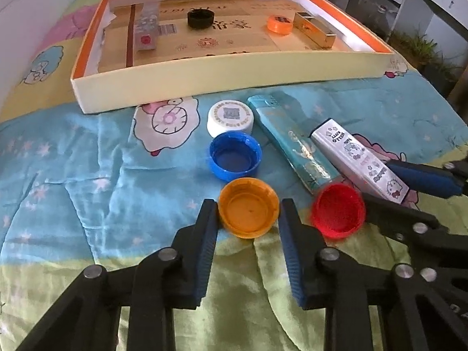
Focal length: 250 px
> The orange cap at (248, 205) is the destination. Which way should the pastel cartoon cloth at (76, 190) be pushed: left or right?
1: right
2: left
1
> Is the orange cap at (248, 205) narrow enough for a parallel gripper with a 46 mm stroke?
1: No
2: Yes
2
